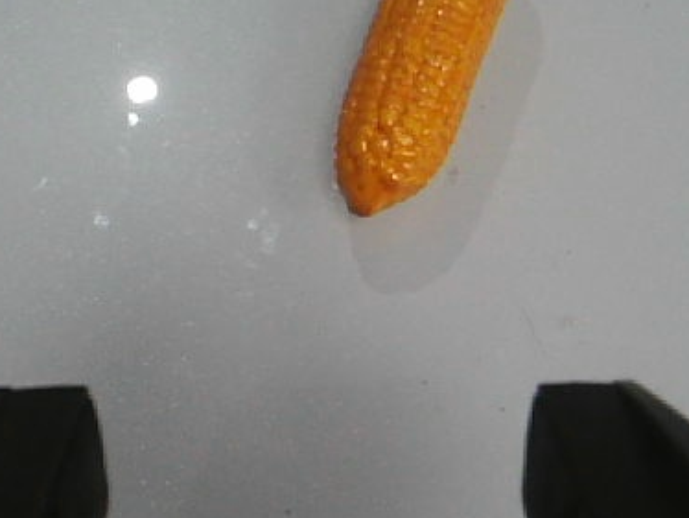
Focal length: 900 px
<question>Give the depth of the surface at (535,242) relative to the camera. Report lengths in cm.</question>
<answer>31.0</answer>
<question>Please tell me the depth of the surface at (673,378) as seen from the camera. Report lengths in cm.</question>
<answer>29.4</answer>
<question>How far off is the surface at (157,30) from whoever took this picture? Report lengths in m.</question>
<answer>0.335</answer>
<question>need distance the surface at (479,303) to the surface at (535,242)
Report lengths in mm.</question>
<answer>30</answer>
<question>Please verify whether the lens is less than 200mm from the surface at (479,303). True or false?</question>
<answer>False</answer>
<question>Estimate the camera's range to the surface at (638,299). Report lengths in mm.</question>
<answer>304</answer>
